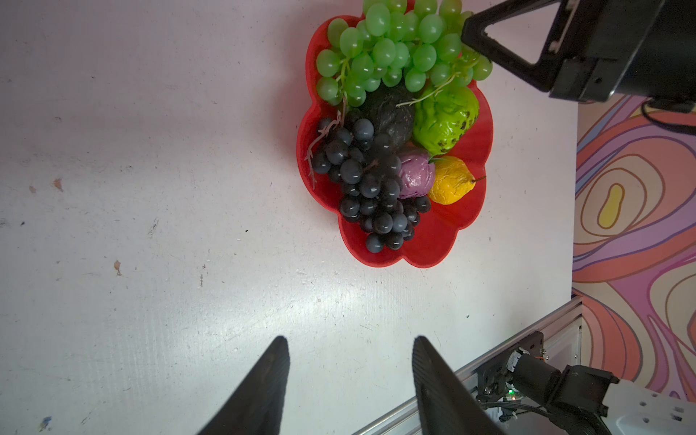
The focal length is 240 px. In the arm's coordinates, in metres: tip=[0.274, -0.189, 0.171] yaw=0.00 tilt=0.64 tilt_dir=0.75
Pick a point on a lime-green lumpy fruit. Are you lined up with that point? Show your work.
Lime-green lumpy fruit: at (448, 112)
Going straight down, the gripper lands at: (266, 263)
Offset right in the image ≈ 0.162 m
Offset up in the image ≈ 0.139 m
Image right, in the arm's axes = (cos(yaw), sin(yaw)) = (cos(0.00), sin(0.00)) = (1.000, 0.000)
Image up, in the arm's axes = (-sin(yaw), cos(yaw)) = (0.000, 1.000)
Move = offset right * image right + offset up * image up = 0.162 * (1.000, 0.000) + 0.139 * (0.000, 1.000) = (0.162, 0.139) m
New position = tip + move = (0.274, -0.189) + (0.162, 0.139) = (0.436, -0.050) m
Length of the move = sqrt(0.162^2 + 0.139^2) = 0.213 m
Lined up (within 0.02 m)? 0.213 >= 0.02, so no
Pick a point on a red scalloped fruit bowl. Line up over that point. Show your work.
Red scalloped fruit bowl: at (446, 219)
Going straight down, the gripper lands at: (266, 263)
Offset right in the image ≈ 0.207 m
Offset up in the image ≈ 0.035 m
Image right, in the arm's axes = (cos(yaw), sin(yaw)) = (cos(0.00), sin(0.00)) = (1.000, 0.000)
Image up, in the arm's axes = (-sin(yaw), cos(yaw)) = (0.000, 1.000)
Move = offset right * image right + offset up * image up = 0.207 * (1.000, 0.000) + 0.035 * (0.000, 1.000) = (0.207, 0.035) m
New position = tip + move = (0.274, -0.189) + (0.207, 0.035) = (0.481, -0.154) m
Length of the move = sqrt(0.207^2 + 0.035^2) = 0.210 m
Lined up before moving (within 0.02 m)? 0.210 >= 0.02, so no
